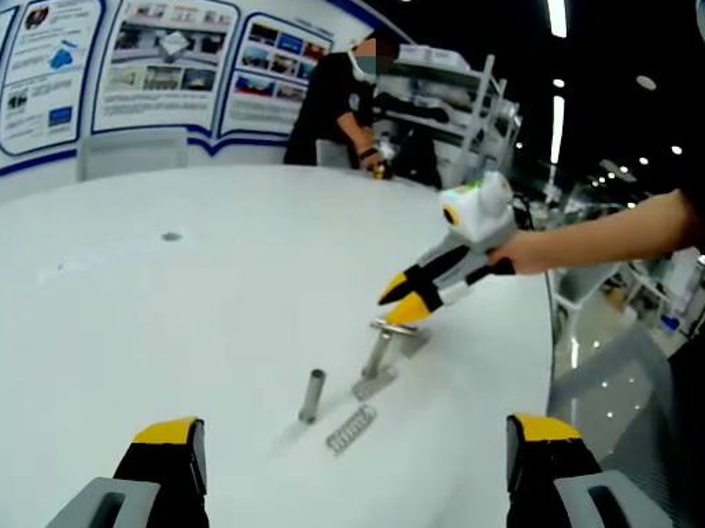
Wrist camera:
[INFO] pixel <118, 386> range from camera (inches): 7
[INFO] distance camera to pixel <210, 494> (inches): 5
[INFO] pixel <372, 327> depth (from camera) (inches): 14
